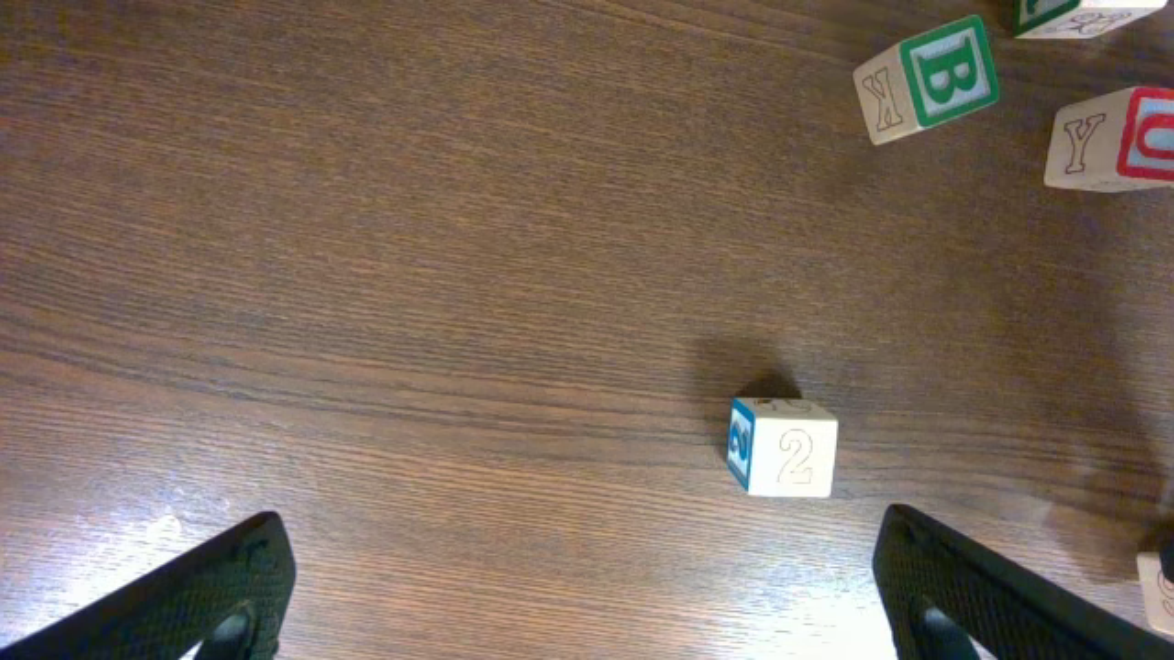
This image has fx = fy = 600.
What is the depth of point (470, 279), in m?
0.229
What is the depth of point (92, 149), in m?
0.216
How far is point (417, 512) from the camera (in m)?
0.239
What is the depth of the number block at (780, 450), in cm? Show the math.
Actual size ≈ 3.7 cm
Endpoints: (779, 498), (783, 399)
Apparent size = √((783 − 779)² + (498 − 399)²) = 99 px
Depth = focal length × actual size / apparent size = 600 × 3.7 / 99 = 22.4 cm
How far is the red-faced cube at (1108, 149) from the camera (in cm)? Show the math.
Actual size ≈ 3.4 cm
Endpoints: (1108, 94), (1108, 191)
Apparent size = 191 − 94 = 97 px
Depth = focal length × actual size / apparent size = 600 × 3.4 / 97 = 21.0 cm
